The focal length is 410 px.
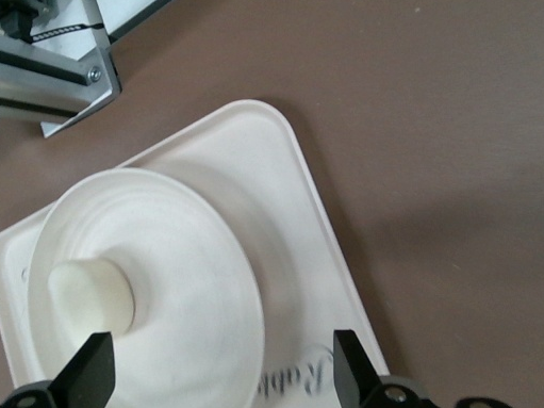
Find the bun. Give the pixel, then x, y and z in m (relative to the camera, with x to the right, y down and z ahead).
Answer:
[92,295], at (-0.130, 0.066, 0.291)

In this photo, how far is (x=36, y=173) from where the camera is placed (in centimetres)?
34.9

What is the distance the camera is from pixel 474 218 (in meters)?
0.222

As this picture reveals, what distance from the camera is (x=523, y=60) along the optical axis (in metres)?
0.211

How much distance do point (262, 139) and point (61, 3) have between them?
0.730 feet

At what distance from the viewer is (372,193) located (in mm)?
242

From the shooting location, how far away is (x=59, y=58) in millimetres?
293

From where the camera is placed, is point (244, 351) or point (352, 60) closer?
point (352, 60)

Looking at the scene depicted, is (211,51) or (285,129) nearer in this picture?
(285,129)

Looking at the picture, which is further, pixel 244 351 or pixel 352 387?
pixel 244 351

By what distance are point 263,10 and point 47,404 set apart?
0.805 feet

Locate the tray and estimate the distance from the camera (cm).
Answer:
(281, 200), 25.9 cm

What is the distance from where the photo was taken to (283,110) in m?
0.261

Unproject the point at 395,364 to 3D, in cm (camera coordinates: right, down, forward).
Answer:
(7.0, 9.2, 24.1)

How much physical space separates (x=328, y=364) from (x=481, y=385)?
0.268 ft

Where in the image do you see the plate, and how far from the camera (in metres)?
(184, 287), 0.289 metres

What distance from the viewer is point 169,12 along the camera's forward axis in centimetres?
29.3

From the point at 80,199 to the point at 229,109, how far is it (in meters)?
0.133

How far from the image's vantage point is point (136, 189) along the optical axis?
0.290 meters

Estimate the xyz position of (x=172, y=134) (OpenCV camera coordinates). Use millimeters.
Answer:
(-71, -50, 292)
